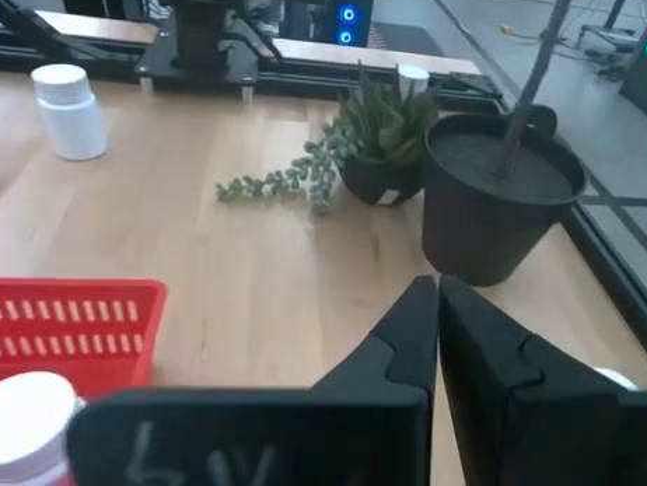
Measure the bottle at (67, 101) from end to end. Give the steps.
Actual size: about 7.7 cm
Endpoints: (57, 65), (84, 159)
Size in the image = sqrt((84 - 57)^2 + (159 - 65)^2) = 98 px
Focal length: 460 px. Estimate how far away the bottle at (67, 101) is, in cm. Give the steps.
Depth = focal length * actual size / size in the image = 460 * 7.7 / 98 = 36.1 cm
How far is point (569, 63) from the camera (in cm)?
376.0
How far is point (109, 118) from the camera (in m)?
0.453
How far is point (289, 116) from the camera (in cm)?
51.8
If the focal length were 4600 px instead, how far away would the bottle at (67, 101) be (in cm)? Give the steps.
Depth = focal length * actual size / size in the image = 4600 * 7.7 / 98 = 361.4 cm
